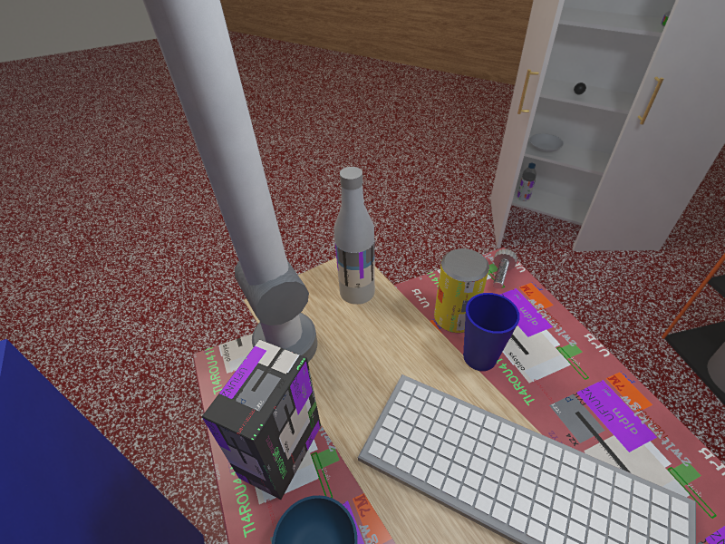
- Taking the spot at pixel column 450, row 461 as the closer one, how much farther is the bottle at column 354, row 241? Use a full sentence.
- The front-to-back separation from the spot at pixel column 450, row 461 back to the bottle at column 354, row 241 is 102 mm.
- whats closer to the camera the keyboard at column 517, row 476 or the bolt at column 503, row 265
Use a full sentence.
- Between the keyboard at column 517, row 476 and the bolt at column 503, row 265, the one closer to the camera is the keyboard.
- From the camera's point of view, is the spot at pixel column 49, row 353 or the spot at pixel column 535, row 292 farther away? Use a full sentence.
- In this photo, of the spot at pixel column 535, row 292 and the spot at pixel column 49, row 353, the more distant one is the spot at pixel column 49, row 353.
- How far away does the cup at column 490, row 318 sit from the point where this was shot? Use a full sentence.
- The cup at column 490, row 318 appears at a camera distance of 618 mm.
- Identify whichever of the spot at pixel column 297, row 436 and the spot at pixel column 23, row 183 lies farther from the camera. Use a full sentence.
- As for the spot at pixel column 297, row 436 and the spot at pixel column 23, row 183, the farther away is the spot at pixel column 23, row 183.
